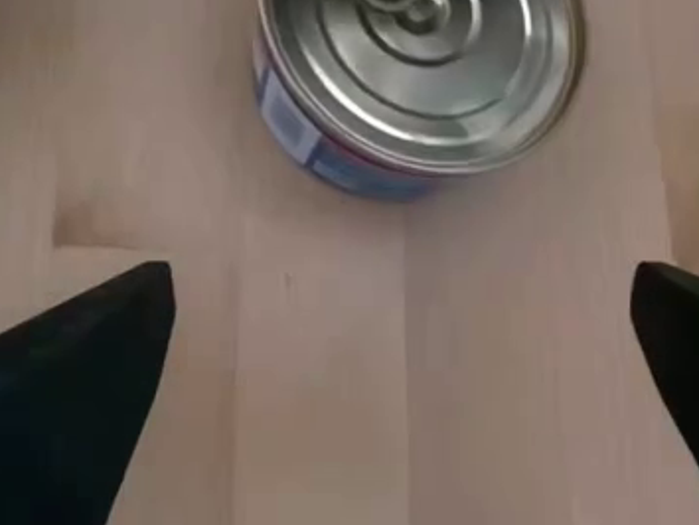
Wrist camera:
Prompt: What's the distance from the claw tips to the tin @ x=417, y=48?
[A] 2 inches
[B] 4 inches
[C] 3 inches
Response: C

